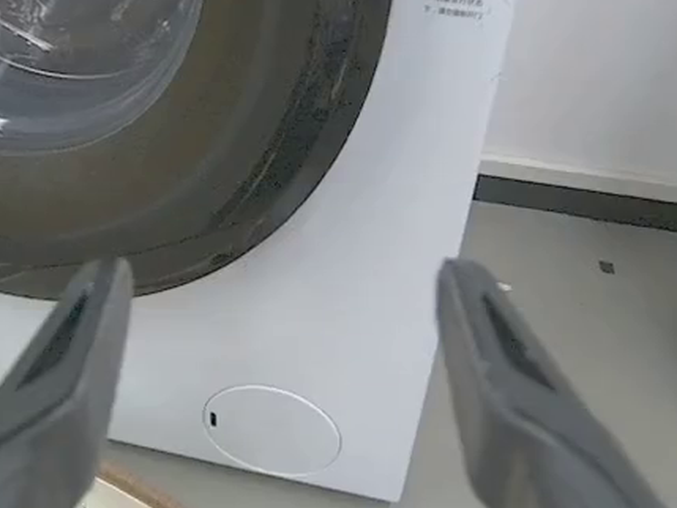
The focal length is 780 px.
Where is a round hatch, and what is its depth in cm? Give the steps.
Location: (272, 429)
Opposite edges: (204, 413), (339, 449)
Span in the image = sqrt((339 - 204)^2 + (449 - 413)^2) = 140 px
Physical span ≈ 11.3 cm
Distance from the camera = focal length * physical span / span in the image = 780 * 11.3 / 140 = 63.0 cm
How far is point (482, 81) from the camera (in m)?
0.41
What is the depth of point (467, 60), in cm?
40.4
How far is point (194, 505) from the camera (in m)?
0.67
